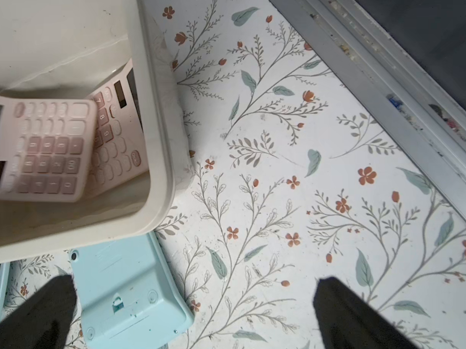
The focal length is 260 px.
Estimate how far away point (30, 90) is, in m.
0.353
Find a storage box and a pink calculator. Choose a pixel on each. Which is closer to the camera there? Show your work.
Storage box: at (43, 36), depth ≈ 27.5 cm
Pink calculator: at (23, 152), depth ≈ 30.8 cm
Comparison: 27.5 < 30.8
Closer: storage box
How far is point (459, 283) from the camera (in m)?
0.228
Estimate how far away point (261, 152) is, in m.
0.290
